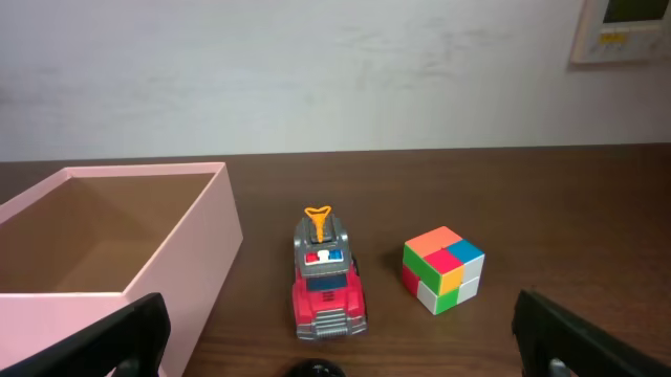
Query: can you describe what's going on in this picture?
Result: a dark brown table stands against a pale wall, with a pink open box on the left and a toy vehicle and a colourful puzzle cube sitting out on the surface. two black gripper fingers reach in from the bottom corners, and there's part of a white wall-mounted device at the top right.
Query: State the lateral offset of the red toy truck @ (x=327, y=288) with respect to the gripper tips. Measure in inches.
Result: Left 0.2 inches
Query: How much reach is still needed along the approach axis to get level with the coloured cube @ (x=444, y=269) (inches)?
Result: Approximately 6.1 inches
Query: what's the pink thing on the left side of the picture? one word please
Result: box
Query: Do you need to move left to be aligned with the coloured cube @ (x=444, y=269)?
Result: Nope
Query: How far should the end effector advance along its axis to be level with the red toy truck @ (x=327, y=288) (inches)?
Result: Approximately 5.4 inches
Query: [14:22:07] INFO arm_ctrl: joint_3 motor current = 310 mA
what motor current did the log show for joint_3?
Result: the log shows 310 mA for joint_3.
